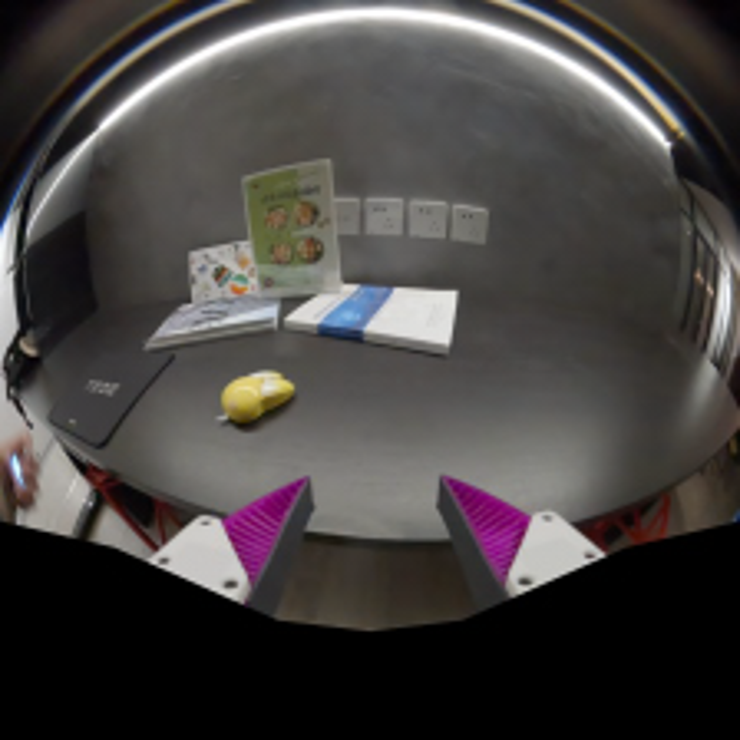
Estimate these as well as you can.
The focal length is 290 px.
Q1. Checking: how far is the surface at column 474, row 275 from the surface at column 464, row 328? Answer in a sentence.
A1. Measured in 3D, the distance from the surface at column 474, row 275 to the surface at column 464, row 328 is 20.7 cm.

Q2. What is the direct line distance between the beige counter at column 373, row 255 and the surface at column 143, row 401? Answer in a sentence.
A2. I'd need a view that shows the beige counter, and this one doesn't.

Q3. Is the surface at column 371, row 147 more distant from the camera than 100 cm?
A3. no

